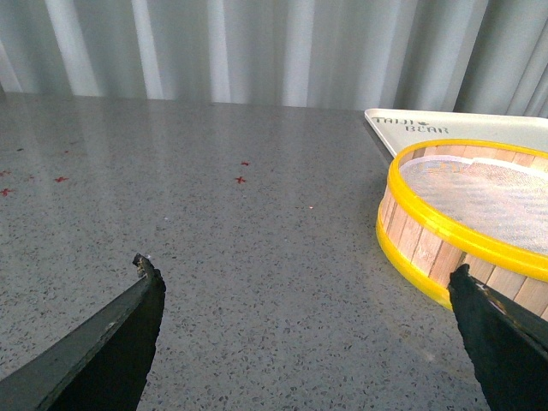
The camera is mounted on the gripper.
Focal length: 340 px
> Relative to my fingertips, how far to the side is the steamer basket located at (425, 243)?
10.3 centimetres to the right
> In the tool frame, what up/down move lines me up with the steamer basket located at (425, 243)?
7.6 centimetres down
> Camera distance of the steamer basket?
roughly 24.9 centimetres
